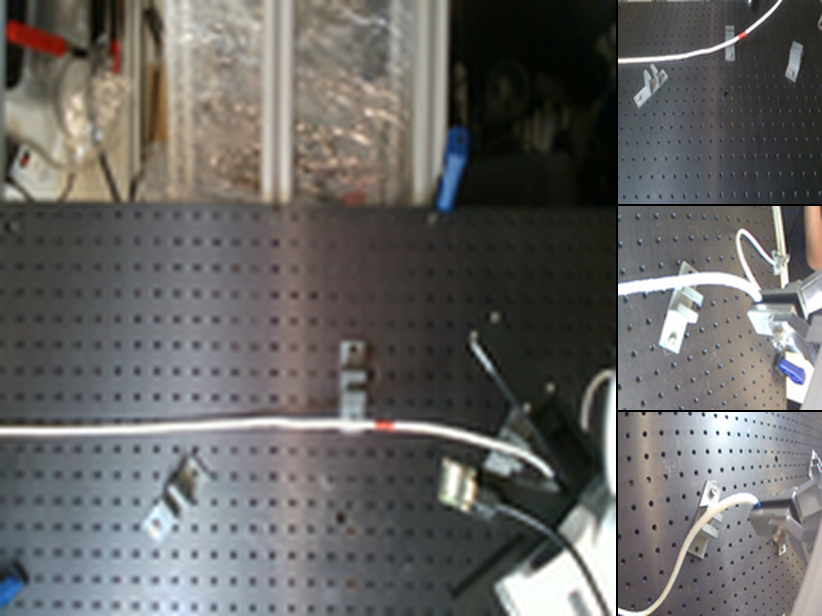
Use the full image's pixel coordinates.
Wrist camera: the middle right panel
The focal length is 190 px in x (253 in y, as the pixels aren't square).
Q1. Which object lies further away from the lens, the point at [751, 267] or the point at [640, 359]?
A1. point at [751, 267]

Q2. What's the distance from my viewpoint to the point at [672, 361], in centimetres? Leave out the unit.
A2. 23.7

Q3. I'm trying to figure out if the point at [771, 276] or the point at [640, 233] is closer to the camera. Which?
A3. point at [640, 233]

Q4. Which one is closer to the lens, the point at [684, 316] or the point at [767, 238], in this image?
A4. point at [684, 316]

Q5. Using depth, how far is the point at [751, 267] from the point at [640, 233], in centimetres? Leave out the unit.
A5. 20.0

